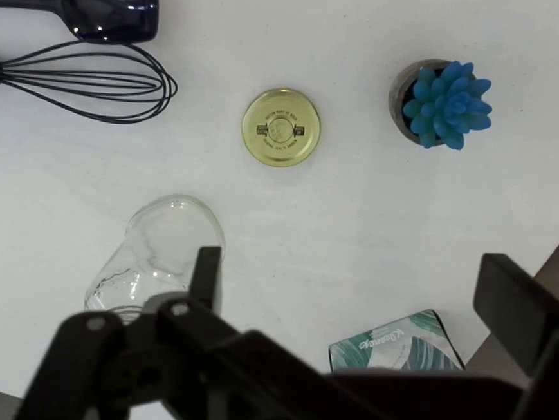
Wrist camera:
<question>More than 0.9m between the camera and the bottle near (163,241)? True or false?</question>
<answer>False.</answer>
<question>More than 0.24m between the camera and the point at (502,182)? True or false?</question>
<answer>True.</answer>
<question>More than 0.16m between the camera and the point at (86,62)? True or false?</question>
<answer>True.</answer>
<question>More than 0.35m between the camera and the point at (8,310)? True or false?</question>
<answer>True.</answer>
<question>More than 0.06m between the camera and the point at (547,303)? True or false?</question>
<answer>True.</answer>
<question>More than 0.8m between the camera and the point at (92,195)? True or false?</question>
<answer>False.</answer>
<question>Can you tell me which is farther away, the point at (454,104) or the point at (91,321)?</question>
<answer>point at (454,104)</answer>
